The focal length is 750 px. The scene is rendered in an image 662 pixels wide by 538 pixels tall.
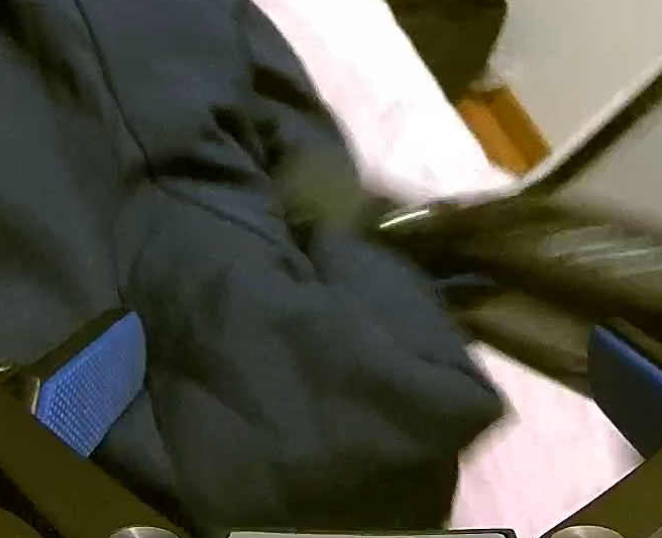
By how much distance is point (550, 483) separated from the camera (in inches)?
14.62

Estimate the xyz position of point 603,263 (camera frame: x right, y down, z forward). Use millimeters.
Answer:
(64, 0, 171)

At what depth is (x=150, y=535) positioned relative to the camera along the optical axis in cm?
6.8

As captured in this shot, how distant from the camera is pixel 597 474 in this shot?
1.313 ft

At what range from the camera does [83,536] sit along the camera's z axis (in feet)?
0.22

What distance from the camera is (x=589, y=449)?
1.342 feet

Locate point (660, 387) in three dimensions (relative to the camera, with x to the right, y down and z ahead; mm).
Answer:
(50, 20, 108)

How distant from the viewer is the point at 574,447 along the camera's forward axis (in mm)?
400

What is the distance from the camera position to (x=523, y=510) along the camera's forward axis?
1.141 feet

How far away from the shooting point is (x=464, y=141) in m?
0.56

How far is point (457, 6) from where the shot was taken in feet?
6.06
